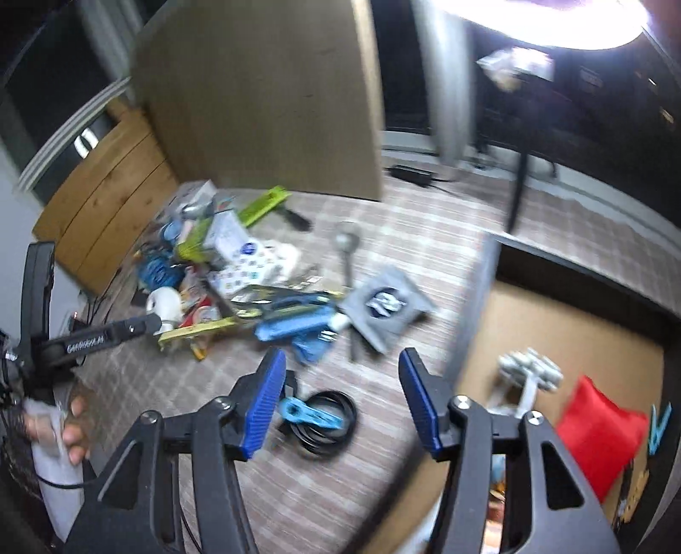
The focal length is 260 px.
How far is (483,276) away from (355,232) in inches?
6.61

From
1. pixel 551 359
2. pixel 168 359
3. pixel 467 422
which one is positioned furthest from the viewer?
pixel 168 359

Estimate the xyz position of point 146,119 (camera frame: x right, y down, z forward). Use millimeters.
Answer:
(-469, -394, 401)

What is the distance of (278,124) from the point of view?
0.31 m

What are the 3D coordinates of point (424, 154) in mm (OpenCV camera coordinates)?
(131, -208, 370)

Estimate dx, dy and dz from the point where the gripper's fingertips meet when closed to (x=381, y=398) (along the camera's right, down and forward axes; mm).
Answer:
(32, 62, 80)

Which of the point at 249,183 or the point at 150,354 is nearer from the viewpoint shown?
the point at 150,354

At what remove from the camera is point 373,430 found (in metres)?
0.20

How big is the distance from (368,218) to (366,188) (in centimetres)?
4.4

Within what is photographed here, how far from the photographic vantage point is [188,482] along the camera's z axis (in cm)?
18.6

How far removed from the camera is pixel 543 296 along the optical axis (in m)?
0.21

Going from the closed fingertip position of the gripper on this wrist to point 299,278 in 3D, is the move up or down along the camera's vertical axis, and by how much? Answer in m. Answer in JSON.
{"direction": "up", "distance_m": 0.043}

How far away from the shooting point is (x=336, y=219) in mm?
335

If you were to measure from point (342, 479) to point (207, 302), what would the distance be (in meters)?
0.24

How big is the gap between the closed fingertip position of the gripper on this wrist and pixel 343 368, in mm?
110

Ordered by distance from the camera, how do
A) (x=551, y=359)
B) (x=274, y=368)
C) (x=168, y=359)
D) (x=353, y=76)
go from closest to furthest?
(x=274, y=368)
(x=551, y=359)
(x=353, y=76)
(x=168, y=359)

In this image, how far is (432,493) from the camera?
15.1cm

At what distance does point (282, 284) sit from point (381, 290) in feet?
0.37

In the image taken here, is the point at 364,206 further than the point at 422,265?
Yes

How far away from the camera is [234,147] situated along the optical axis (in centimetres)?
36.3

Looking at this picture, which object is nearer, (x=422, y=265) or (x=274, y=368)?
(x=274, y=368)

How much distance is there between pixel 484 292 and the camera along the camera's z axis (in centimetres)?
18.7

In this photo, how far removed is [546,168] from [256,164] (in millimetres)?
457

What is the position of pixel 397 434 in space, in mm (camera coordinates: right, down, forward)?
(46, 124, 187)

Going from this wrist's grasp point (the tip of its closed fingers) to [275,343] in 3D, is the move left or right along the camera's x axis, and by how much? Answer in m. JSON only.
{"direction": "left", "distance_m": 0.069}

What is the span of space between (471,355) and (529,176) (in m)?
0.29

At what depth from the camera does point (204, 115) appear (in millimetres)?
329
